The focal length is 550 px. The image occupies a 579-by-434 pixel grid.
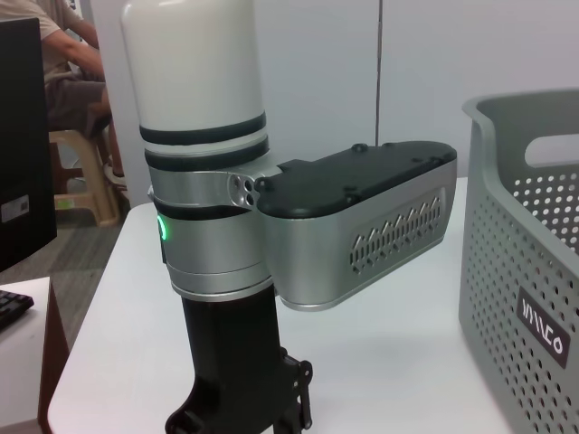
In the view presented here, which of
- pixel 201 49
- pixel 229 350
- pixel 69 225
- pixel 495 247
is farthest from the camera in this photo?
pixel 69 225

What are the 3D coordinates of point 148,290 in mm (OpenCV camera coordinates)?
(-149, 72, 561)

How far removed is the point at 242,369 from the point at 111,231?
7.254 ft

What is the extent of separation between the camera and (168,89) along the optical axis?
228 millimetres

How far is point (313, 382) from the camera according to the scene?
16.91 inches

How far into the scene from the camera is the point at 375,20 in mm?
732

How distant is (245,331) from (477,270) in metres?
0.209

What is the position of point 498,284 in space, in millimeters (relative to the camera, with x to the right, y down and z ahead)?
(138, 44, 376)

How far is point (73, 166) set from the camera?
2.659 meters

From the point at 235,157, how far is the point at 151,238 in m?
0.449

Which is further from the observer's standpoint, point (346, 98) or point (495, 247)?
point (346, 98)

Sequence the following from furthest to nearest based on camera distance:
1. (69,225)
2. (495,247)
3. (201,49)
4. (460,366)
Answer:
(69,225) > (460,366) > (495,247) > (201,49)

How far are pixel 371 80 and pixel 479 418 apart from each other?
0.507 meters

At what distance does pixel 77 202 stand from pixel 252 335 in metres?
2.292

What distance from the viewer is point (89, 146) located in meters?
2.169

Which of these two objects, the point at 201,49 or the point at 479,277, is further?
the point at 479,277

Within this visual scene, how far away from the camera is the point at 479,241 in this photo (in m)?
0.401

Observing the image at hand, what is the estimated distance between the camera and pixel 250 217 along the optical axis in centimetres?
25.5

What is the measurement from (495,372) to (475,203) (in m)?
0.121

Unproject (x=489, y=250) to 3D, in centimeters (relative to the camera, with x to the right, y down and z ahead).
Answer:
(13.6, 2.1, 38.4)

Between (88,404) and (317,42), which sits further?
(317,42)

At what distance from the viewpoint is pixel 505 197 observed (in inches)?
13.66

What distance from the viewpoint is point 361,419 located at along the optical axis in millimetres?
394
